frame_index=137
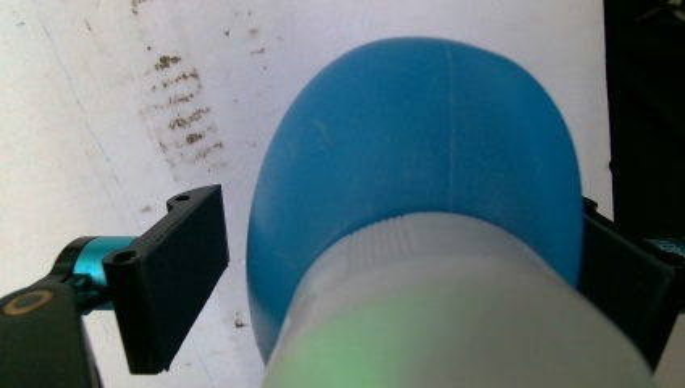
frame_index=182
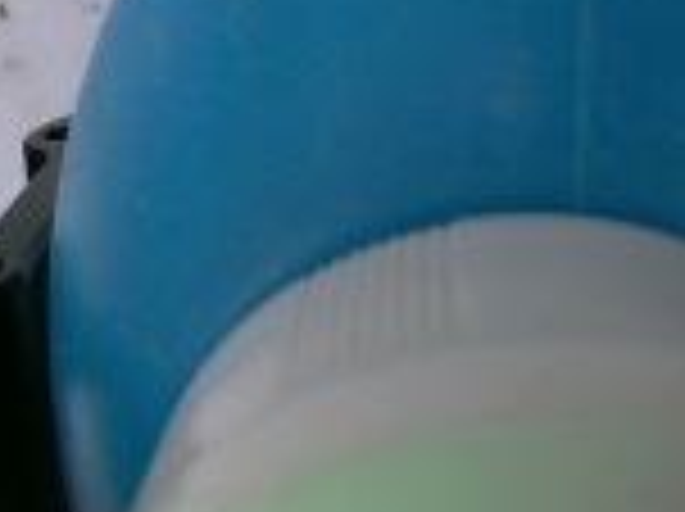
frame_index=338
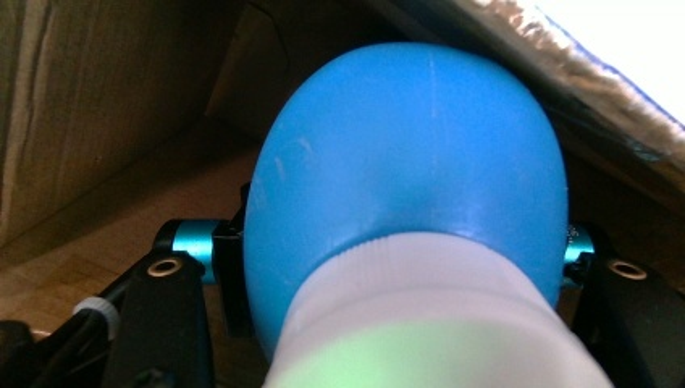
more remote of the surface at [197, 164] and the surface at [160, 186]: The surface at [197, 164].
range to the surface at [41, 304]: 3.0 inches.
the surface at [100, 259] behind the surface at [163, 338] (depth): 1.2 inches.
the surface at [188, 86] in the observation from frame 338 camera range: 6.2 inches.
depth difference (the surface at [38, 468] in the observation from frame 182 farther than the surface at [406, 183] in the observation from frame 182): 0.9 inches.
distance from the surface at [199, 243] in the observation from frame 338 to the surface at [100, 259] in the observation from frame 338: 1.1 inches.
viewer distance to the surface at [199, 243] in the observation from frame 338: 3.6 inches.
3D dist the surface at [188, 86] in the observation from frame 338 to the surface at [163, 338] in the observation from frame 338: 5.0 inches.
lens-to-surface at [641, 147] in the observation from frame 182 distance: 3.1 inches.
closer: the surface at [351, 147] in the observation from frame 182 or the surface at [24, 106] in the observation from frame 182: The surface at [351, 147] in the observation from frame 182.
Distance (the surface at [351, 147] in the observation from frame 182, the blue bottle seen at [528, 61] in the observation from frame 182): 0.6 inches.
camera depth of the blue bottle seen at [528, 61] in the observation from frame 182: 3.1 inches.
